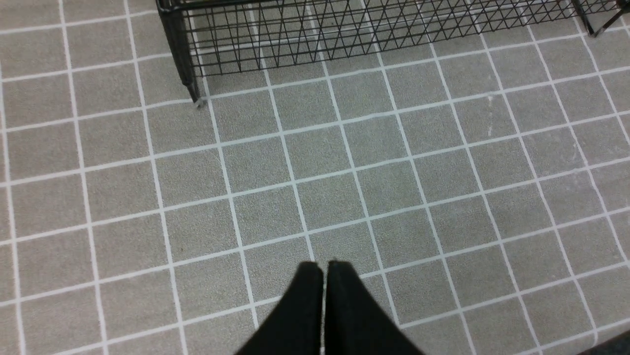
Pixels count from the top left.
<question>Give me the depth of the spot at <103, 145>. Answer in centimetres. Format: JSON</question>
<answer>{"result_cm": 32.2}</answer>
<question>Measure how far the spot at <178, 228> and the spot at <494, 34> are from each other. Answer in centimetres. Format: JSON</question>
<answer>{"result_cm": 31.1}</answer>
<question>Estimate the camera's range to the spot at <373, 309>. Answer in centimetres. Format: JSON</question>
<answer>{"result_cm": 8.7}</answer>
<question>Quick one: depth of the spot at <494, 34>? Answer in centimetres. Format: JSON</question>
<answer>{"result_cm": 39.3}</answer>
<question>What distance is there between the spot at <455, 168> and the spot at <184, 232>? Answer in centimetres. Format: JSON</question>
<answer>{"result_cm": 21.1}</answer>
<question>Depth-wise, which is further back, the spot at <178, 228> or the spot at <311, 64>? Format: JSON</question>
<answer>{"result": "spot at <311, 64>"}</answer>
<question>Along the viewing direction, how far away is the spot at <455, 168>? Answer in centimetres. Format: JSON</question>
<answer>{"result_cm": 35.3}</answer>
